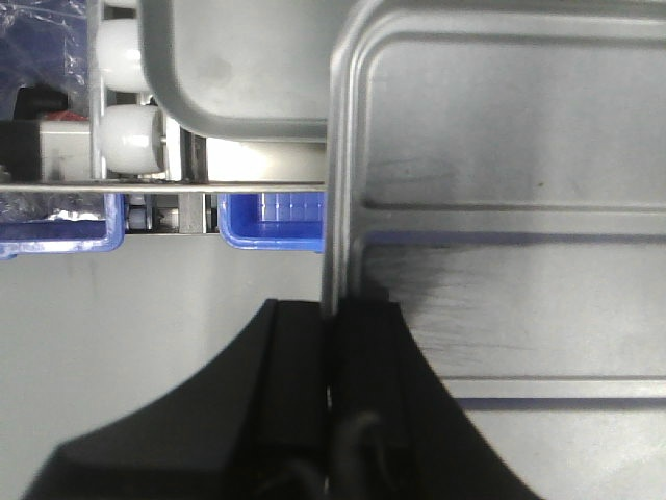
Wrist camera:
What's the distance to point (x=107, y=90) from the camera position in inches? 9.8 in
Distance of point (x=470, y=401) from the lens in inches? 5.5 in
How far away does point (x=482, y=314) sit from the point where this was shot in inches? 5.3 in
In terms of distance from the camera, does point (x=130, y=366) exceed point (x=95, y=34)? Return a boolean. true
Quick one: depth of point (x=124, y=292) in inches? 38.5 in
Could you estimate how far point (x=636, y=64) is from the camera in inches? 5.0 in
